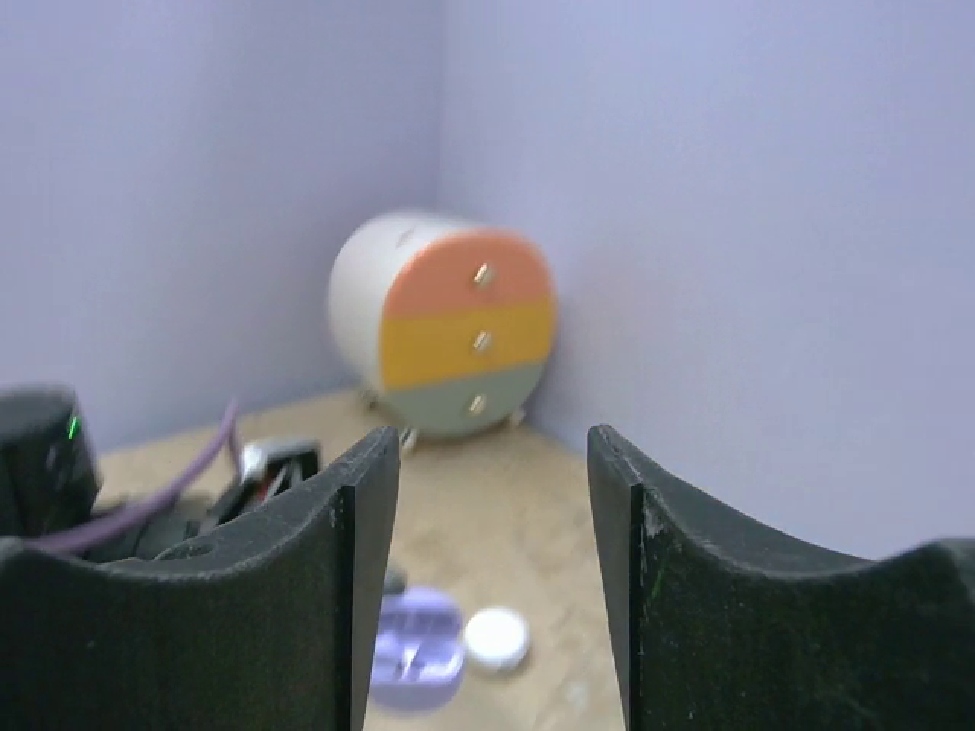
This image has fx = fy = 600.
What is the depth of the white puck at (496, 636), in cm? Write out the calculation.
Actual size ≈ 4.7 cm
Endpoints: (496, 608), (496, 672)
Size in the image = 672 − 608 = 64 px
Distance from the camera = focal length × actual size ÷ size in the image = 600 × 4.7 ÷ 64 = 44.1 cm
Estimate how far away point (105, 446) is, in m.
0.70
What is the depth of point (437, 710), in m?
0.27
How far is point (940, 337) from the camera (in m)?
0.44
